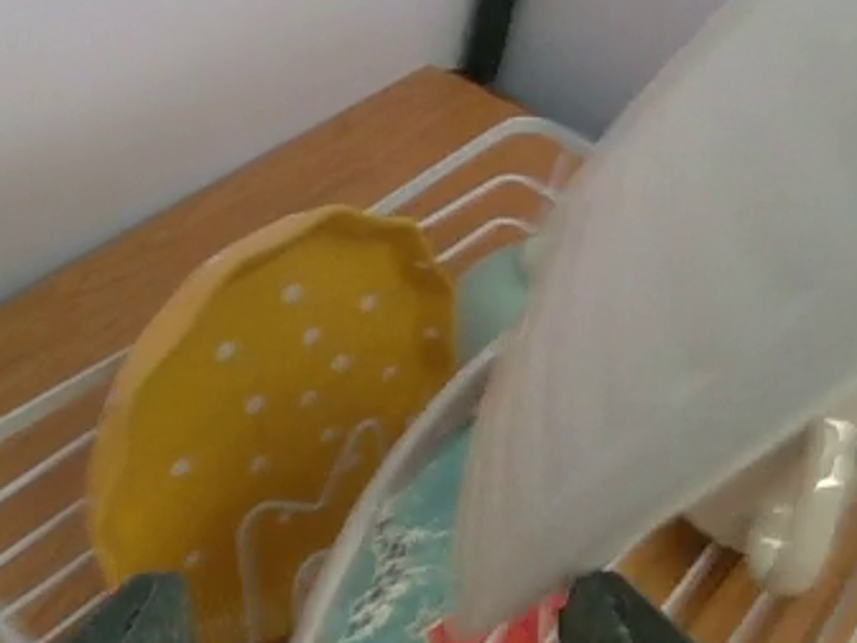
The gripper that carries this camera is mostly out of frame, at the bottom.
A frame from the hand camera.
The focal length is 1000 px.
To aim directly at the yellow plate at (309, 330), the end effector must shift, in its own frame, down.
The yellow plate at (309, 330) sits 30.5 cm from the gripper's fingertips.
